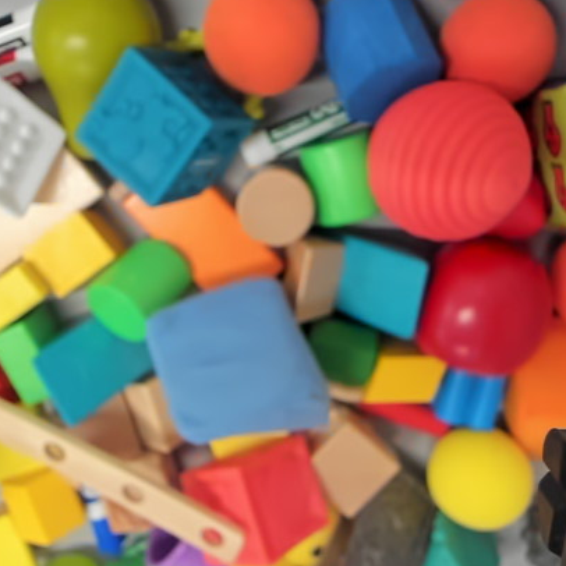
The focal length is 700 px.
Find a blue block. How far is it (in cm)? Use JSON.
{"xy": [237, 370], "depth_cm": 35.1}
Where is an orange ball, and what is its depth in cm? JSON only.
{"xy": [262, 20], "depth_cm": 33.8}
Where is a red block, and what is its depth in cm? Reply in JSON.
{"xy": [265, 488], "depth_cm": 39.0}
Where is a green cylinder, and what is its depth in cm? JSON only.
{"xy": [148, 279], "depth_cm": 38.8}
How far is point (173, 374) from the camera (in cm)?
35.4
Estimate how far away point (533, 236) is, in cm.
43.5
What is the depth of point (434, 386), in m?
0.419
